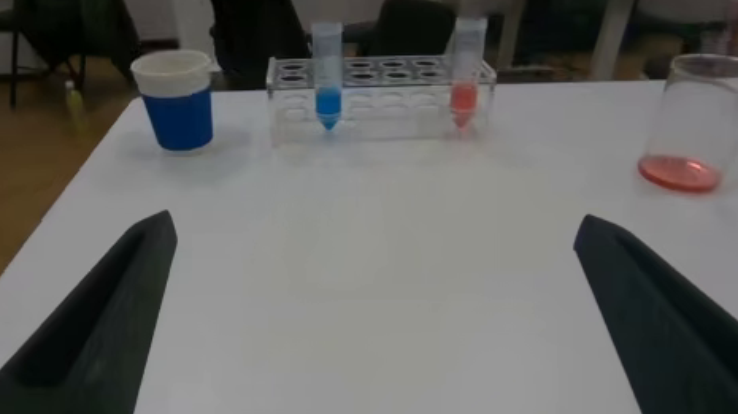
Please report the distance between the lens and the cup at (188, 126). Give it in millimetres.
519 millimetres

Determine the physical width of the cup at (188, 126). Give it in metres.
0.063 metres

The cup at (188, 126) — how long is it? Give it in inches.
4.1 inches

